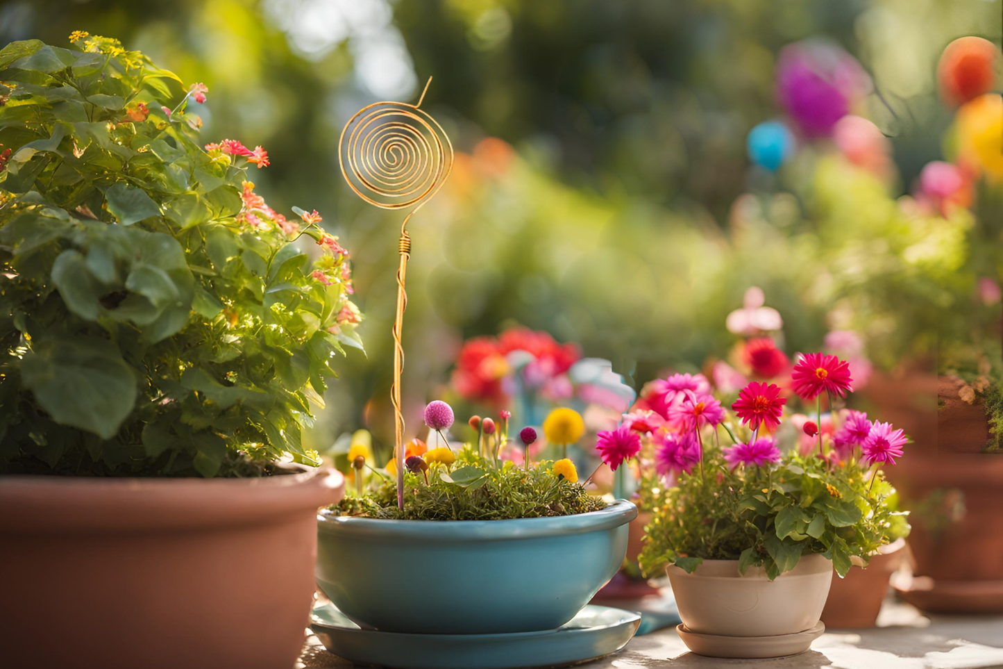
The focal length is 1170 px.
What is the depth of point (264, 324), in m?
0.844
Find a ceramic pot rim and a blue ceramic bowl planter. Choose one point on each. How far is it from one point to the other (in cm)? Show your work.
Ceramic pot rim: pixel (477, 526), depth ≈ 83.8 cm
Blue ceramic bowl planter: pixel (469, 569), depth ≈ 84.1 cm
Difference in the image plane ≈ 3.1 cm
Depth difference = 84.1 - 83.8 = 0.3 cm
Total distance = sqrt(difference in the image plane^2 + depth difference^2) = sqrt(3.1^2 + 0.3^2) = 3.1 cm
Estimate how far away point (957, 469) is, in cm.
113.9
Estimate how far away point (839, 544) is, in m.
0.912
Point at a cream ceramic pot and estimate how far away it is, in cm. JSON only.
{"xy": [752, 597], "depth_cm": 90.8}
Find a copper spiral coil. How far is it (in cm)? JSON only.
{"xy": [395, 180], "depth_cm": 96.6}
